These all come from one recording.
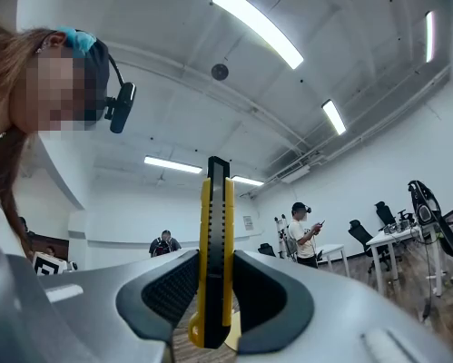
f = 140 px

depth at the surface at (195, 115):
235 cm
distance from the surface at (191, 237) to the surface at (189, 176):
168 cm
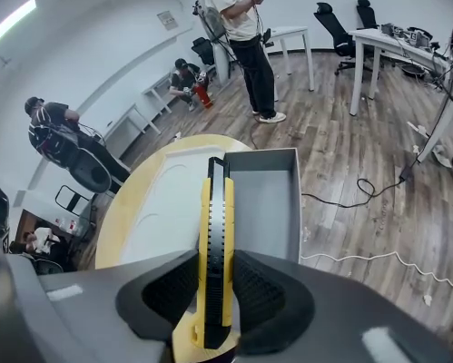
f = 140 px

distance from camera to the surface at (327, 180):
81 cm
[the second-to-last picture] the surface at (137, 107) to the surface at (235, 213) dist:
406 cm
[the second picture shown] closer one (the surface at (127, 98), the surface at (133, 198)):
the surface at (133, 198)
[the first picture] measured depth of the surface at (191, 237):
345 cm
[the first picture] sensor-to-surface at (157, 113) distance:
209 cm
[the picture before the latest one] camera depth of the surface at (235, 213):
468 cm
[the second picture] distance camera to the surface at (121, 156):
257 cm
